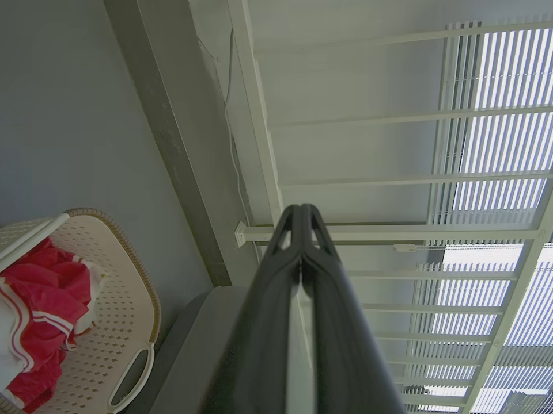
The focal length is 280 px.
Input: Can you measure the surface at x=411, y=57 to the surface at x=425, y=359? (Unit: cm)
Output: Close to 135.1 centimeters.
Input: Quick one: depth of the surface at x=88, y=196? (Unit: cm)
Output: It's 54.3 centimeters away.
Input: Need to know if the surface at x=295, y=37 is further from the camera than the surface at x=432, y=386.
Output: nope
